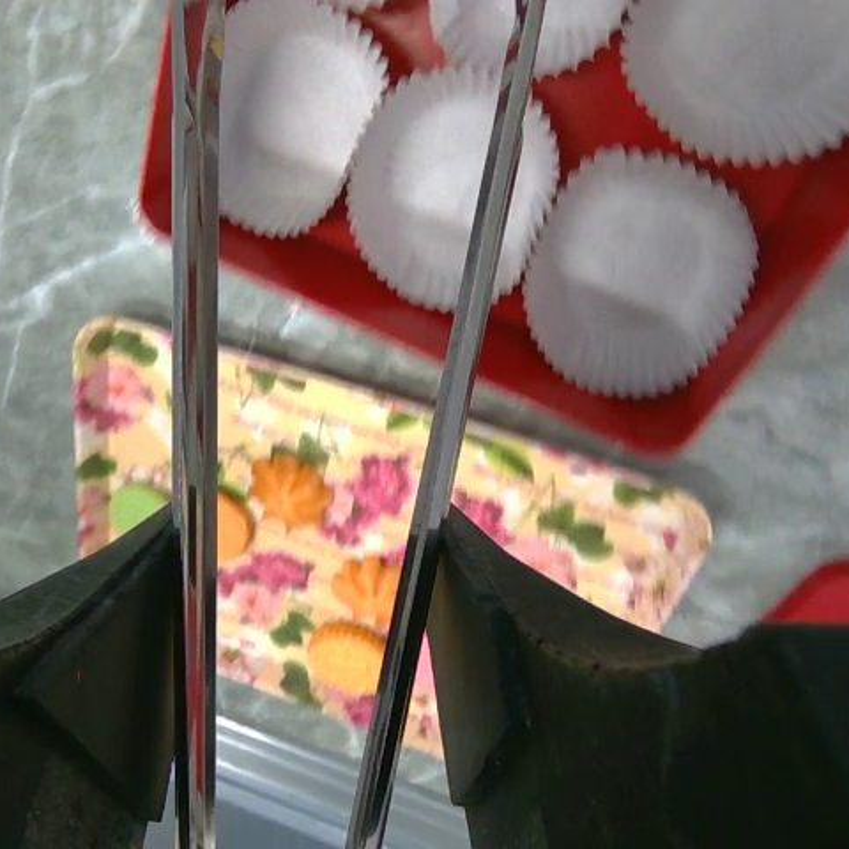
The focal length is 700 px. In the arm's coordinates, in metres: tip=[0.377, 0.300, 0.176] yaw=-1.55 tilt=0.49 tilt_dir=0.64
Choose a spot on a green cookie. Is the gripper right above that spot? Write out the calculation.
Green cookie: pixel (137, 503)
Going straight down, the gripper lands at: (415, 336)
Offset right in the picture ≈ -0.157 m
Offset up in the picture ≈ -0.130 m
Picture right, in the arm's axes = (cos(yaw), sin(yaw)) = (cos(-1.55), sin(-1.55)) = (0.021, -1.000)
Picture up, in the arm's axes = (-sin(yaw), cos(yaw)) = (1.000, 0.021)
Move = offset right × picture right + offset up × picture up = -0.157 × (0.021, -1.000) + (-0.130) × (1.000, 0.021) = (-0.133, 0.154) m
Target = tip + move = (0.377, 0.300) + (-0.133, 0.154) = (0.244, 0.454) m
Length of the move = √((-0.133)² + 0.154²) = 0.203 m
Lined up (within 0.02 m)? 0.203 ≥ 0.02, so no
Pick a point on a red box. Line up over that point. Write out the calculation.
Red box: pixel (805, 207)
Going straight down, the gripper lands at: (415, 336)
Offset right in the picture ≈ 0.111 m
Offset up in the picture ≈ 0.045 m
Picture right, in the arm's axes = (cos(yaw), sin(yaw)) = (cos(-1.55), sin(-1.55)) = (0.021, -1.000)
Picture up, in the arm's axes = (-sin(yaw), cos(yaw)) = (1.000, 0.021)
Move = offset right × picture right + offset up × picture up = 0.111 × (0.021, -1.000) + 0.045 × (1.000, 0.021) = (0.047, -0.110) m
Target = tip + move = (0.377, 0.300) + (0.047, -0.110) = (0.424, 0.190) m
Length of the move = √(0.047² + (-0.110)²) = 0.120 m
Lined up before moving (within 0.02 m)? 0.120 ≥ 0.02, so no
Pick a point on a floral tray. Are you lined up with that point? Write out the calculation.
Floral tray: pixel (321, 455)
Going straight down, the gripper lands at: (415, 336)
Offset right in the picture ≈ -0.053 m
Offset up in the picture ≈ -0.085 m
Picture right, in the arm's axes = (cos(yaw), sin(yaw)) = (cos(-1.55), sin(-1.55)) = (0.021, -1.000)
Picture up, in the arm's axes = (-sin(yaw), cos(yaw)) = (1.000, 0.021)
Move = offset right × picture right + offset up × picture up = -0.053 × (0.021, -1.000) + (-0.085) × (1.000, 0.021) = (-0.086, 0.051) m
Target = tip + move = (0.377, 0.300) + (-0.086, 0.051) = (0.291, 0.351) m
Length of the move = √((-0.086)² + 0.051²) = 0.100 m
Lined up (within 0.02 m)? 0.100 ≥ 0.02, so no
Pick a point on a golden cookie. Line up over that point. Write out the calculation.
Golden cookie: pixel (345, 650)
Going straight down, the gripper lands at: (415, 336)
Offset right in the picture ≈ -0.038 m
Offset up in the picture ≈ -0.200 m
Picture right, in the arm's axes = (cos(yaw), sin(yaw)) = (cos(-1.55), sin(-1.55)) = (0.021, -1.000)
Picture up, in the arm's axes = (-sin(yaw), cos(yaw)) = (1.000, 0.021)
Move = offset right × picture right + offset up × picture up = -0.038 × (0.021, -1.000) + (-0.200) × (1.000, 0.021) = (-0.201, 0.034) m
Target = tip + move = (0.377, 0.300) + (-0.201, 0.034) = (0.176, 0.334) m
Length of the move = √((-0.201)² + 0.034²) = 0.204 m
Lined up before moving (within 0.02 m)? 0.204 ≥ 0.02, so no
